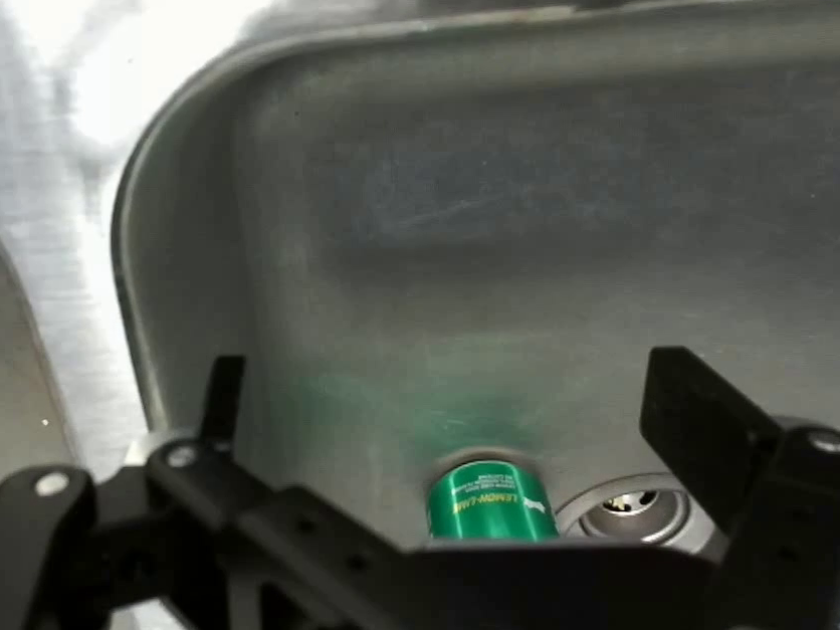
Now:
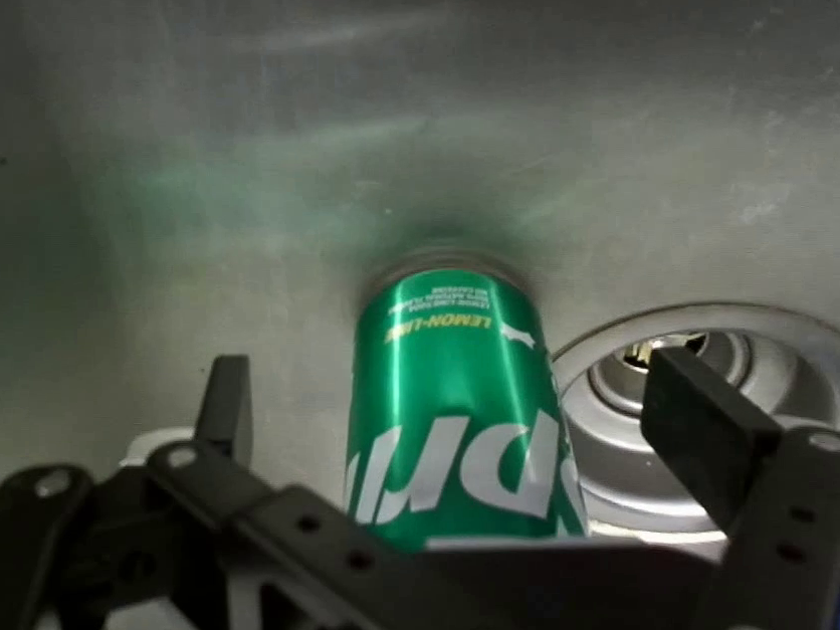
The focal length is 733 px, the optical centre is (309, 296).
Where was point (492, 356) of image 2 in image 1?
[521, 521]
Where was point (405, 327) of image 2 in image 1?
[462, 504]
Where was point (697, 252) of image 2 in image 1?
[637, 445]
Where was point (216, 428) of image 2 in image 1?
on the gripper
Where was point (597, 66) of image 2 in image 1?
[564, 349]
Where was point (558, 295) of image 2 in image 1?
[554, 474]
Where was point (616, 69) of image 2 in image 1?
[575, 350]
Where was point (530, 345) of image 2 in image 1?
[542, 510]
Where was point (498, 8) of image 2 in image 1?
[508, 323]
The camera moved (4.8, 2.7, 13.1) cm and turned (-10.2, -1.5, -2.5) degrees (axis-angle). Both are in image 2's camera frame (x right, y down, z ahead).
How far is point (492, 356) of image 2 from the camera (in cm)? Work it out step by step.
In image 1: (521, 521)
Lens distortion: small
Without the rotation = (521, 521) rotated by (10.2, 1.5, 2.5) degrees = (526, 394)
Disparity in y = 394 - 356 = 38 px
Pixels from centre = 394 - 296 = 98 px
Depth = (focal length · move down - pixels from centre · move ahead) / disparity = (733 · 2.7 - 98 · 13.1) / 38 = (1979.1 - 1283.8) / 38 = 695.3 / 38 = 18.3 cm
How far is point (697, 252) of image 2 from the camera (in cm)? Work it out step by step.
In image 1: (637, 445)
Lens distortion: small
Without the rotation = (637, 445) rotated by (10.2, 1.5, 2.5) degrees = (649, 328)
Disparity in y = 328 - 252 = 76 px
Pixels from centre = 328 - 296 = 32 px
Depth = (focal length · move down - pixels from centre · move ahead) / disparity = (733 · 2.7 - 32 · 13.1) / 76 = (1979.1 - 419.2) / 76 = 1559.9 / 76 = 20.5 cm
